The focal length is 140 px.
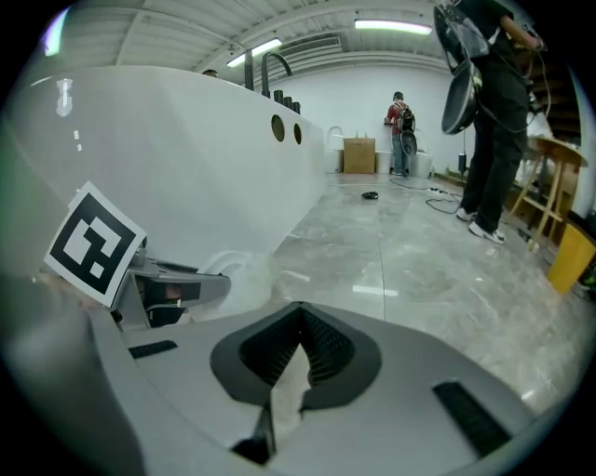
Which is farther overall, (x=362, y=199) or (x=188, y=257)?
(x=362, y=199)

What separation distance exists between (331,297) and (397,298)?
0.174 metres

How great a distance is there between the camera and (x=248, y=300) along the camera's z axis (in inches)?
6.98

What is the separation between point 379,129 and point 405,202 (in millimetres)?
2556

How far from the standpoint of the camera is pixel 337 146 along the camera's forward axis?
2.650 metres

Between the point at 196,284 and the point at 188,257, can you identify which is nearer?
the point at 196,284

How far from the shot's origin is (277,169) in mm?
499

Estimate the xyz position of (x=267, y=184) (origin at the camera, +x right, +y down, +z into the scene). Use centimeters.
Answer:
(-10.5, -17.5, 45.3)

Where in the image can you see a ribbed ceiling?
[185,37]

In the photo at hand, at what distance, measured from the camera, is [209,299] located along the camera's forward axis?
0.139m

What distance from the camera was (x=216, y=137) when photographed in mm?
250

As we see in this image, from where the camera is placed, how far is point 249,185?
37.4 centimetres

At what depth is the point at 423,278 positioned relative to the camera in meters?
0.335

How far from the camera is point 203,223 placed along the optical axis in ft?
0.863

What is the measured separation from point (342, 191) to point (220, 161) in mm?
1127

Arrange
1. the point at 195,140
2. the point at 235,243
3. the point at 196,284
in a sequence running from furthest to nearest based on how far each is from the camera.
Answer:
the point at 235,243 > the point at 195,140 > the point at 196,284

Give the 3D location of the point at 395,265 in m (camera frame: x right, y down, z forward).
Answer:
(0.314, 0.095, 0.402)

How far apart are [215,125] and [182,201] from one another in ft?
0.614
